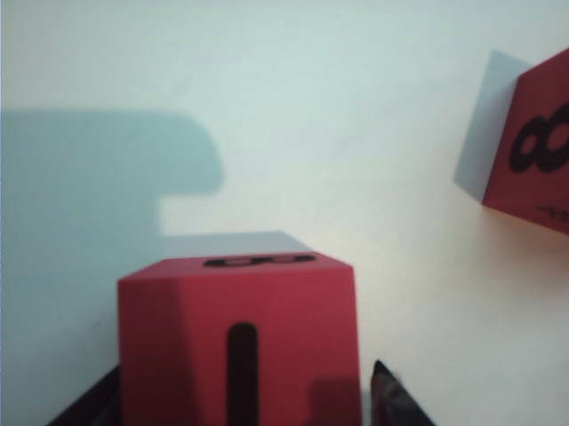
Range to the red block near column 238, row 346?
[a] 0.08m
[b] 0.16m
a

